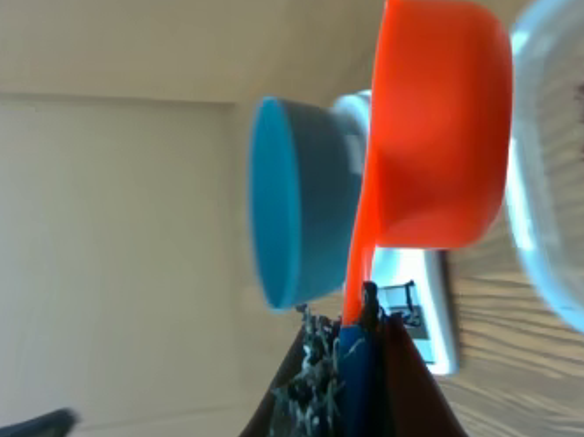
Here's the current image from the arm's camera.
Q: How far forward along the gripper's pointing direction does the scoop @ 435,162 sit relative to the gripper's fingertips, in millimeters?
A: 32
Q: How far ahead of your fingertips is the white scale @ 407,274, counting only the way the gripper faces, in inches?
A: 10.2
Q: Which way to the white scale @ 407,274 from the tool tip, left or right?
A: right
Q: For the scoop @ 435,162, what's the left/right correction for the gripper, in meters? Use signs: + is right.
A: 0.013
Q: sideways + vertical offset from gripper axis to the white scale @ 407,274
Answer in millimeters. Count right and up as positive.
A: 24, -185
